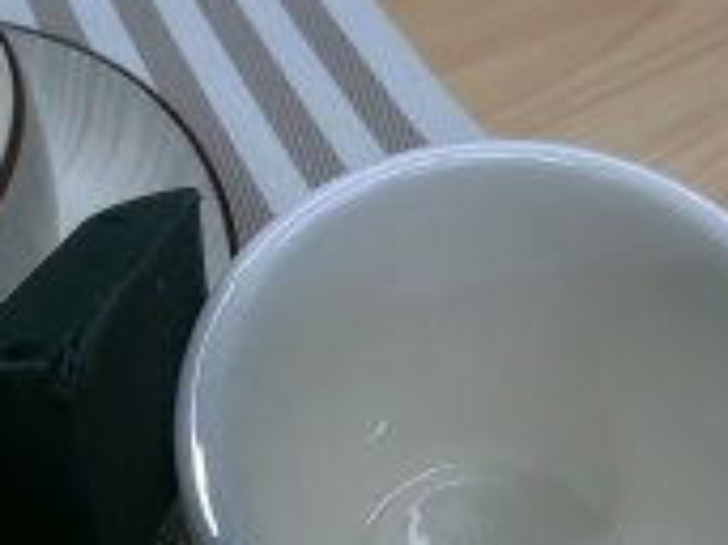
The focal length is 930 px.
Give the pixel coordinates of a white cup. -> (513,479)
I need to know: is the surface at (232,36) nearer the camera than the surface at (700,381) is? True or false? -> False
From the camera, how far is the striped placemat at (249,10) (millimeters)? -> About 287 mm
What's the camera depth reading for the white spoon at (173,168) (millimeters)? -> Not in frame
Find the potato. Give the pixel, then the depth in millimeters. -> Not found
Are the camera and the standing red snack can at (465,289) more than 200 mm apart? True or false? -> Not in the image
